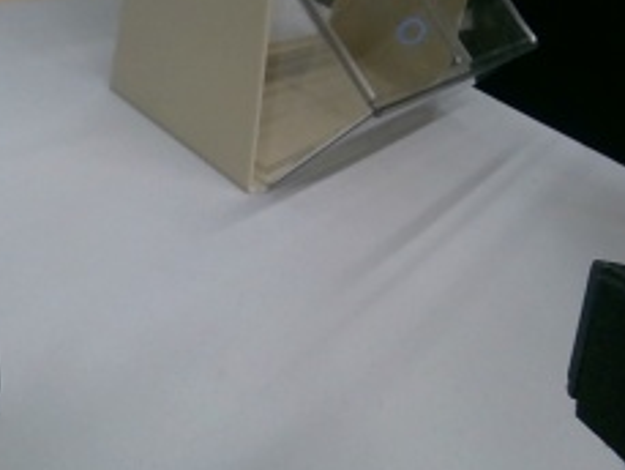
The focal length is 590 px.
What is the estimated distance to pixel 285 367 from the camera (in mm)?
258

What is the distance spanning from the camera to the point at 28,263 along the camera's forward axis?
24.9cm

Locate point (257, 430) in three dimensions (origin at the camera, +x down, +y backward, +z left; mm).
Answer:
(76, -229, 22)

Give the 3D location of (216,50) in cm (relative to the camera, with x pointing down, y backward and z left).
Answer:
(-10.2, -32.4, 5.3)

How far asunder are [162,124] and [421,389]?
0.711 ft

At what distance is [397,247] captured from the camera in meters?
0.357

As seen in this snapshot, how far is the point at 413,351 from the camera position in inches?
11.62

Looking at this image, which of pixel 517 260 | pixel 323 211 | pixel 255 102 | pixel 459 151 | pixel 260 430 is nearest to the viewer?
pixel 260 430

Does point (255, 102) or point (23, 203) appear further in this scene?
point (255, 102)

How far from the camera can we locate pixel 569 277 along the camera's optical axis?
396 mm

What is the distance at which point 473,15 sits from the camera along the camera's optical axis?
479 millimetres

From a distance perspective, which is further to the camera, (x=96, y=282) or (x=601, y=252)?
(x=601, y=252)

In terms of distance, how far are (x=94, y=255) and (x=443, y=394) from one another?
0.568 feet

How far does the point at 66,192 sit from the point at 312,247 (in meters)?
0.134

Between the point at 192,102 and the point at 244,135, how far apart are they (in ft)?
0.136

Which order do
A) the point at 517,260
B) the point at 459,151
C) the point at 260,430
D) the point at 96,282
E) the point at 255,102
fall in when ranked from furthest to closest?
the point at 459,151
the point at 517,260
the point at 255,102
the point at 96,282
the point at 260,430

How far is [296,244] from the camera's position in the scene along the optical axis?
0.325 m

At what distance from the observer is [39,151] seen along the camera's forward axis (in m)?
0.310

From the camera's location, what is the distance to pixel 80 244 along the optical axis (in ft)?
0.882

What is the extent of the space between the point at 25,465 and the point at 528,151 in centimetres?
46.2

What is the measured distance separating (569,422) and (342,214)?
158 millimetres

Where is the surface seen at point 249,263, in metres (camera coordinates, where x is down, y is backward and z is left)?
(0.015, -0.301, 0.033)

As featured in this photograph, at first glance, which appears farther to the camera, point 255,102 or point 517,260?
point 517,260
